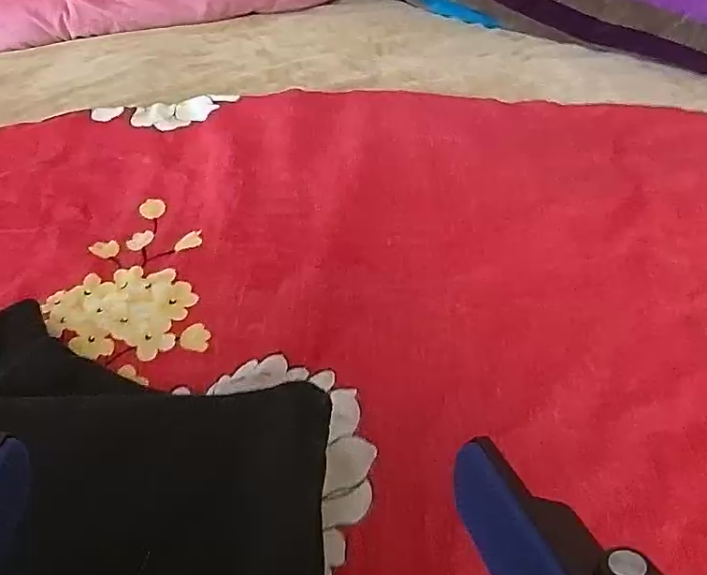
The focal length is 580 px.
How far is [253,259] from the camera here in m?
0.294

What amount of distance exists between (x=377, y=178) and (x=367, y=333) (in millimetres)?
119

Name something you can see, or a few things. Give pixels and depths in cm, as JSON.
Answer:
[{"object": "red blanket", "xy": [482, 254], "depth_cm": 30.0}, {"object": "shorts", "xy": [79, 515], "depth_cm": 16.6}]

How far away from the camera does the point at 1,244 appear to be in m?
0.303

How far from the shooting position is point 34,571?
149mm

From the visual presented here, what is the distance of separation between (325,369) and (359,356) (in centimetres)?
1.6

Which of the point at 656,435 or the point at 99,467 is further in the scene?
the point at 656,435

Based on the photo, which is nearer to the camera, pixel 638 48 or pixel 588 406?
pixel 588 406

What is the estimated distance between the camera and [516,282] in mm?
286

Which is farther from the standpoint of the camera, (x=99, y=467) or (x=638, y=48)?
(x=638, y=48)

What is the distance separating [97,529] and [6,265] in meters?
0.200

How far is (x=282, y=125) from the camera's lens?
1.235 feet

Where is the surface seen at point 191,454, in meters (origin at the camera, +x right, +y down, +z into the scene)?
(-0.054, 0.058, 0.185)

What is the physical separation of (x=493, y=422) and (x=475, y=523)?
12.8 cm

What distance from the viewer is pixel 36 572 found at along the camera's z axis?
14.9cm

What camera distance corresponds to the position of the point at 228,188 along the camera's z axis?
13.21 inches

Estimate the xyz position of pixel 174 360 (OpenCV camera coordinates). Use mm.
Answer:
(-81, 33, 251)

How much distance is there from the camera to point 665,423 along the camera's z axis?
22.6 centimetres
